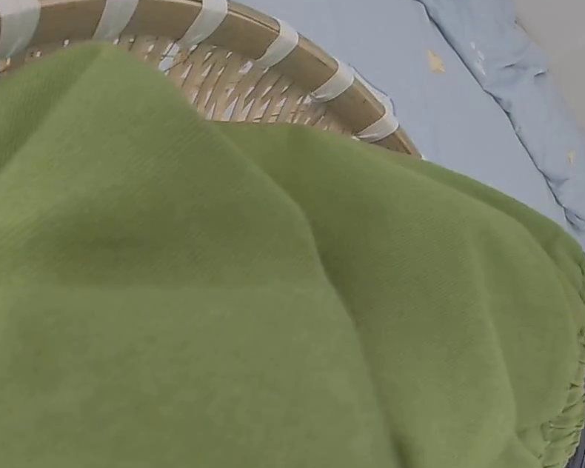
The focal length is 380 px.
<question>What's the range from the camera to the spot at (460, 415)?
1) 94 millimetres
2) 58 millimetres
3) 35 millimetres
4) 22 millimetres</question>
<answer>1)</answer>
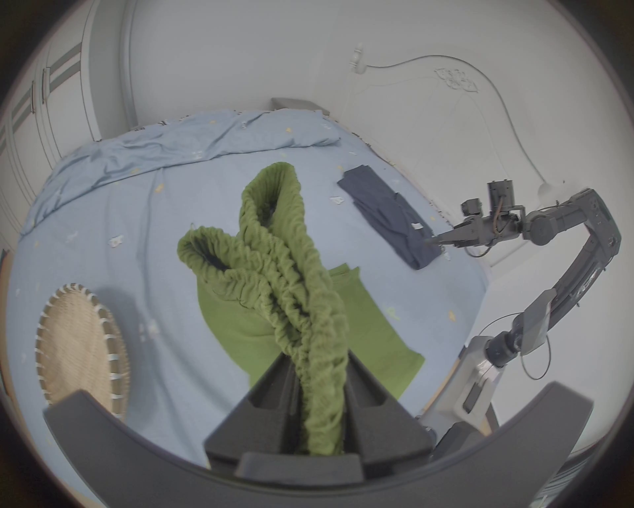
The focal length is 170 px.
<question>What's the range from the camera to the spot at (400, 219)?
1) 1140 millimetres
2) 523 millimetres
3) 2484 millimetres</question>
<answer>2)</answer>
